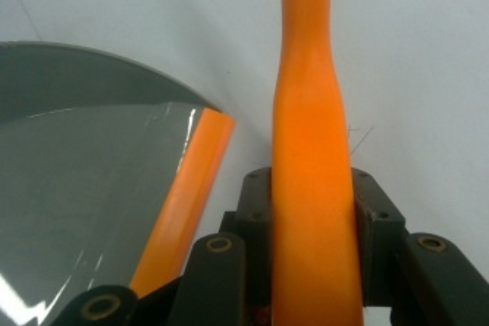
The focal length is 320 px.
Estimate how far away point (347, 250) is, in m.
0.080
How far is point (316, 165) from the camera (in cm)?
9.0
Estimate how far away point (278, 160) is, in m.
0.093
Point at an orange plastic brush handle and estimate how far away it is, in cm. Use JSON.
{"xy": [317, 291], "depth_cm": 7.6}
